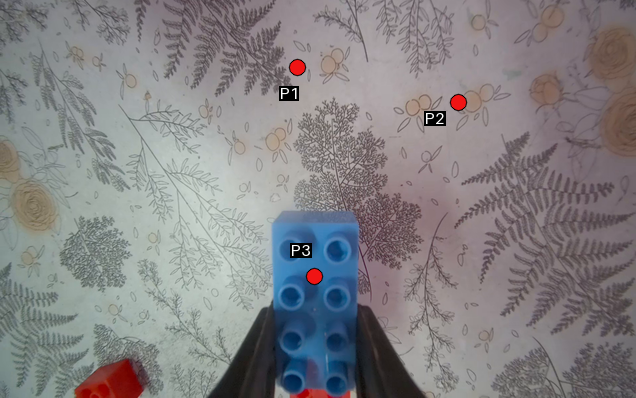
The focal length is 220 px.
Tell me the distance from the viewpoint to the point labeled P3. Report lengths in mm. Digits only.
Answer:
85
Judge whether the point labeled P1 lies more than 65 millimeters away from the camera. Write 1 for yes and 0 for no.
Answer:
1
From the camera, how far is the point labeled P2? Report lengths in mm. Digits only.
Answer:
138
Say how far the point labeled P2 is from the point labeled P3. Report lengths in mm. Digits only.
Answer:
132
